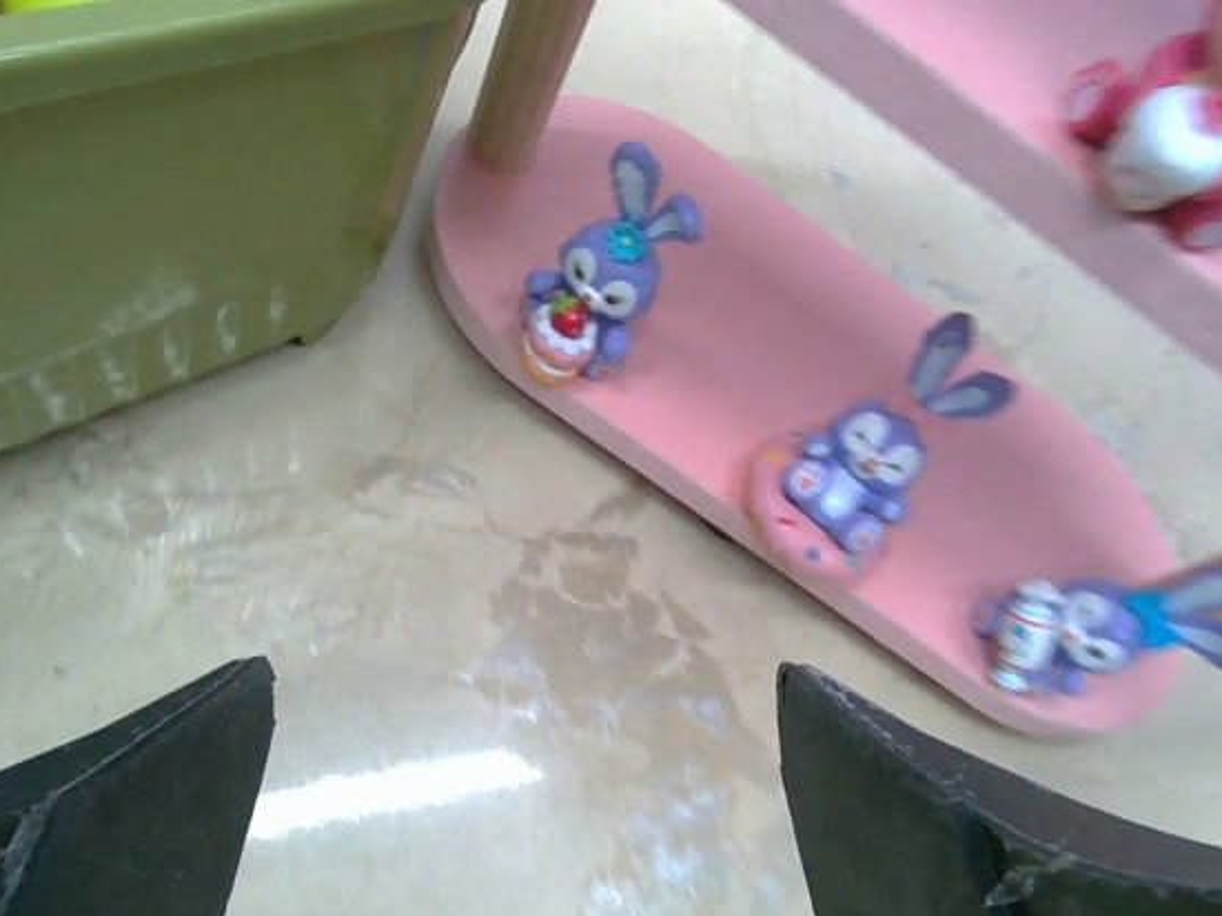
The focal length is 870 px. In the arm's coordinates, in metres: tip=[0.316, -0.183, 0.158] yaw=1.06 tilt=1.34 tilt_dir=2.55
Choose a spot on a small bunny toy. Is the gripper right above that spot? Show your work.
Small bunny toy: at (582, 309)
Where the gripper would land: (384, 822)
Gap right in the picture ≈ 0.043 m
Gap up in the picture ≈ 0.166 m
Picture right, in the arm's axes = (cos(yaw), sin(yaw)) = (cos(1.06), sin(1.06)) = (0.489, 0.872)
Picture up, in the arm's axes = (-sin(yaw), cos(yaw)) = (-0.872, 0.489)
Move = gap right × picture right + gap up × picture up = 0.043 × (0.489, 0.872) + 0.166 × (-0.872, 0.489) = (-0.124, 0.119) m
Target = tip + move = (0.316, -0.183) + (-0.124, 0.119) = (0.192, -0.064) m
Distance to move = √((-0.124)² + 0.119²) = 0.172 m
Lined up (within 0.02 m)? 0.172 ≥ 0.02, so no
